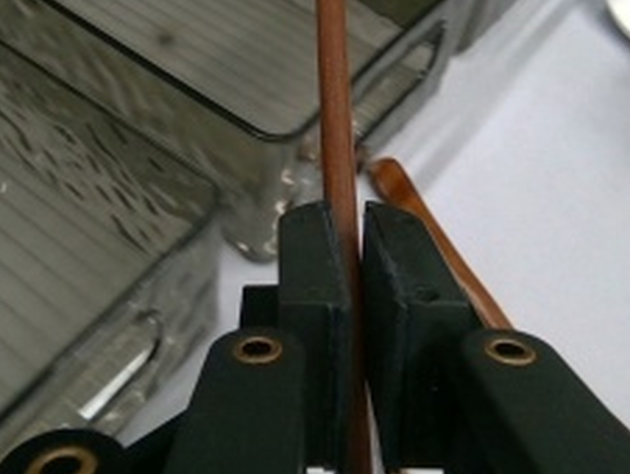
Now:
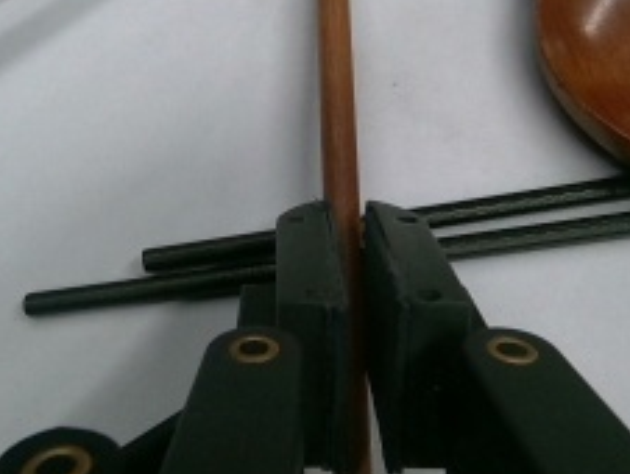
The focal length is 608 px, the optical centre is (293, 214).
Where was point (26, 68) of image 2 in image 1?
out of view
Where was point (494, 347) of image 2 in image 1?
on the gripper
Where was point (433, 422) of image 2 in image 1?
on the gripper
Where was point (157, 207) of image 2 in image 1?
out of view
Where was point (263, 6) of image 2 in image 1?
hidden
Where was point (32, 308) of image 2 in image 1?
out of view
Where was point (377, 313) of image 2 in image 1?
on the gripper
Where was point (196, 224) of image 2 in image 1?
out of view
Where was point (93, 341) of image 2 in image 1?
out of view
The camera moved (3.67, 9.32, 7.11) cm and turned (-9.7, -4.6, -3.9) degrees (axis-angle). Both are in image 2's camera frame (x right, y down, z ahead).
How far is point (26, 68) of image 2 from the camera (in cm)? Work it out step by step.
Same point in image 1: out of view, so can't triangulate
Depth ≈ 13.8 cm
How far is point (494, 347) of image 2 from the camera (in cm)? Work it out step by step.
Same point in image 1: it moves with the camera, so can't triangulate
Depth ≈ 7.3 cm
